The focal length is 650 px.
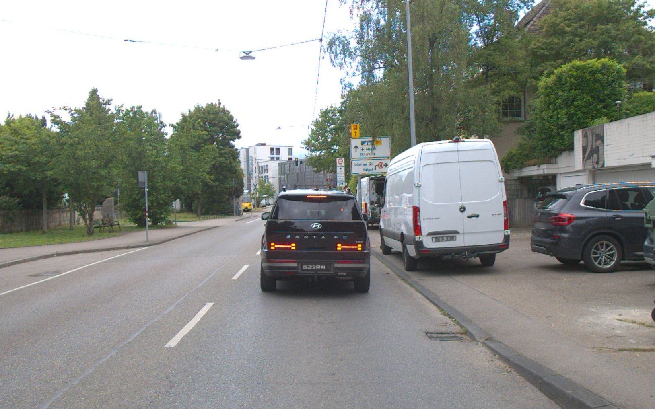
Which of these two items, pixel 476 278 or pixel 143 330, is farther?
pixel 476 278

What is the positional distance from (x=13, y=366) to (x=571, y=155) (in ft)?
72.2

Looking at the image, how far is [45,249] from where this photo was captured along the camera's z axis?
2372cm

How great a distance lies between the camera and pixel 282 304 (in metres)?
9.90

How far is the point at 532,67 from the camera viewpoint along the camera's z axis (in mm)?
31952

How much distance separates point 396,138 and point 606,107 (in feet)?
37.5

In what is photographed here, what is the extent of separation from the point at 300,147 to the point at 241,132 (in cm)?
689

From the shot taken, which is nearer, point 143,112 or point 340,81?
point 340,81

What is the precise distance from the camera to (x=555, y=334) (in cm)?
733

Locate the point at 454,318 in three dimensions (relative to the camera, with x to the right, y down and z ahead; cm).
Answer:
(173, 148, 889)

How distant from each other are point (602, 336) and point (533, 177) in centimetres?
2409

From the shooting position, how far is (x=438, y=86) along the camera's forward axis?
3034cm

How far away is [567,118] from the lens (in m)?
23.3

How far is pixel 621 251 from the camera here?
1256 centimetres

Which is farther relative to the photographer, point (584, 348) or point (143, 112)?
point (143, 112)

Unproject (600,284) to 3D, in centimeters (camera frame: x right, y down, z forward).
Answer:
(461, 128, 1099)

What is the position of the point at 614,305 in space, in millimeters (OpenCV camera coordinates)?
(3922, 1315, 8885)

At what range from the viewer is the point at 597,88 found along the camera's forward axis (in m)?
22.1

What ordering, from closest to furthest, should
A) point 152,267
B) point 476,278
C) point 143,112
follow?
point 476,278, point 152,267, point 143,112

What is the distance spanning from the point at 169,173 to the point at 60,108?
12279 millimetres

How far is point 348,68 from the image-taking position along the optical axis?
1281 inches

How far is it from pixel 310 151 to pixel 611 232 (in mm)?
59060

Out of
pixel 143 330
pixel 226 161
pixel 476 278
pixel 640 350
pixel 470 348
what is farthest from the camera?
pixel 226 161
